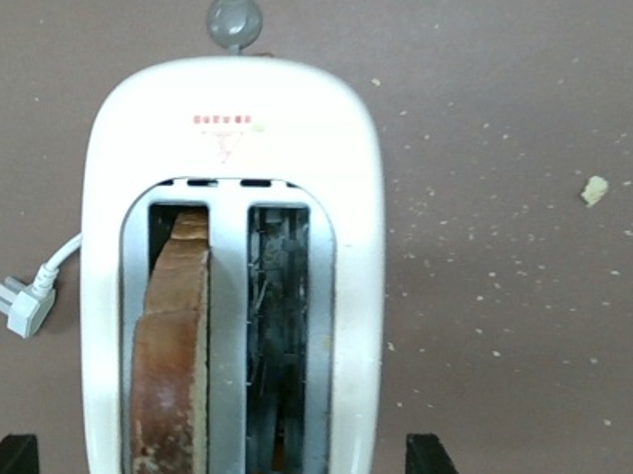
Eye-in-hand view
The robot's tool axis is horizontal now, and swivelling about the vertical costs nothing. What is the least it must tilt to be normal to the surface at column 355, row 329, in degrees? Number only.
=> 73
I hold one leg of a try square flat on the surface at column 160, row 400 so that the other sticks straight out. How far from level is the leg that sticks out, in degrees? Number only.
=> 72
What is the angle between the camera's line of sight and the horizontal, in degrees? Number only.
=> 82
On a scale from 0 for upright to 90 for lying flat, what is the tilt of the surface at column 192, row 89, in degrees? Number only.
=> 75
